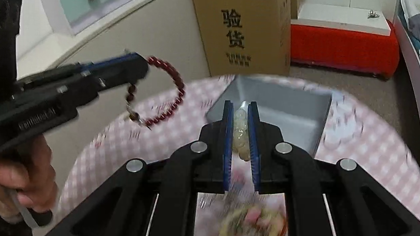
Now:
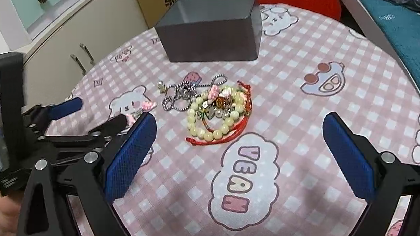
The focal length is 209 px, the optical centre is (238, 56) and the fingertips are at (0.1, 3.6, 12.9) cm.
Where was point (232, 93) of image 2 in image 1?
[269, 222]
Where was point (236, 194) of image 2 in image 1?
out of view
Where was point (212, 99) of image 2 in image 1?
[249, 220]
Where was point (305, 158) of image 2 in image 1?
out of view
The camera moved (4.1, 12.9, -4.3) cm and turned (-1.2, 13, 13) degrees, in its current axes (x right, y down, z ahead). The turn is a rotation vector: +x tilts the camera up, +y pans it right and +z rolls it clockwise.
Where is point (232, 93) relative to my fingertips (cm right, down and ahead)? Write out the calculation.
Same point in image 1: (269, 222)
Lens distortion: too large to triangulate
Depth: about 23.0 cm
Right of the camera = (x - centre x) * depth / focal length = (232 - 238) * 23.0 / 209 = -0.7 cm
Down from the camera = (y - centre y) * depth / focal length = (93 - 56) * 23.0 / 209 = 4.1 cm
From the fingertips = (right, down, depth) - fingertips = (-0.7, 4.1, 23.0) - (0.1, 3.6, 12.9) = (-0.8, 0.5, 10.1) cm
Would closing now pinch that exact spot? no
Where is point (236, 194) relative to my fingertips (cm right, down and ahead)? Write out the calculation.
Same point in image 1: out of view, so can't triangulate
Depth: about 15.3 cm
Right of the camera: about -0.1 cm
Down from the camera: about 12.0 cm
From the fingertips = (right, down, depth) - fingertips = (-0.1, 12.0, 15.3) - (0.1, 3.6, 12.9) = (-0.2, 8.4, 2.4) cm
Would closing now pinch that exact spot? no
